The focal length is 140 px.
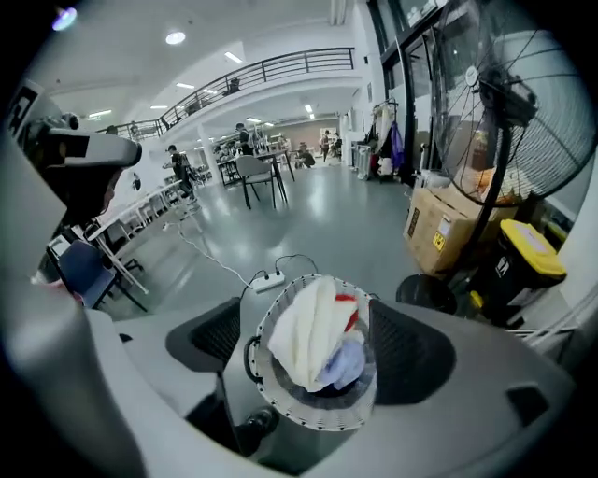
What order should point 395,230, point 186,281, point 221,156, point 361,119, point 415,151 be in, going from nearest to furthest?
point 186,281 → point 395,230 → point 415,151 → point 361,119 → point 221,156

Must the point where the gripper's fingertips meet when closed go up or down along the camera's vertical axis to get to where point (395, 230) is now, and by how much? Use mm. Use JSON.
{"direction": "up", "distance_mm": 97}

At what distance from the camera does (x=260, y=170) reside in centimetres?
172.2

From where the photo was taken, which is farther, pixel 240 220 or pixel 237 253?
pixel 240 220

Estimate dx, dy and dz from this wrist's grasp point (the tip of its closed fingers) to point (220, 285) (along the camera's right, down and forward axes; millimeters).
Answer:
(-618, 341, 871)

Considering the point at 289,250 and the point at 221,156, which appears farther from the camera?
the point at 221,156

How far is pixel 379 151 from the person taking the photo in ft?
7.47

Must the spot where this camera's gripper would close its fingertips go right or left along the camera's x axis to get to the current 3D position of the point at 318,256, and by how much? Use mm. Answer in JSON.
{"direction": "right", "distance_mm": 142}

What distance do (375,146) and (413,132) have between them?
103.9cm

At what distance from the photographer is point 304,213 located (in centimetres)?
178.9

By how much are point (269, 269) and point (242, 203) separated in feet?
5.86

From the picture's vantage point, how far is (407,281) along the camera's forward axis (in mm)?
768

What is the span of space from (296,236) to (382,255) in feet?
2.62

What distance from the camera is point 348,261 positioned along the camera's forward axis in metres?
1.04

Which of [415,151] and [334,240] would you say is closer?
[334,240]

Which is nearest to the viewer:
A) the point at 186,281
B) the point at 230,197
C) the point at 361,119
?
the point at 186,281

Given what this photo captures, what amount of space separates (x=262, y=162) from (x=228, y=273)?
4.505 ft

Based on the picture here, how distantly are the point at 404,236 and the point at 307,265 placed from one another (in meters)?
0.91

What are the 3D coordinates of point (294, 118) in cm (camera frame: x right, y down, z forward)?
(-28.3, -492.0, 497.2)

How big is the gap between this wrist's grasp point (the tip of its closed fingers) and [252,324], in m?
0.83

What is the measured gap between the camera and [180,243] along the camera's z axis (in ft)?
5.24

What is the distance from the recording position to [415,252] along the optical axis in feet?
3.09

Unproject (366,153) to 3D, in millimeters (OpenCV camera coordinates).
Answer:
(1295, -1612, 2442)

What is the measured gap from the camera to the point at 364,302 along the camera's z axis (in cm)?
39.9

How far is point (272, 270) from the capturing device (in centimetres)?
106.7

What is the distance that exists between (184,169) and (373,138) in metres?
4.06

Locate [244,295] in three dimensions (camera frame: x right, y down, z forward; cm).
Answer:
(-39.5, 42.2, 89.4)
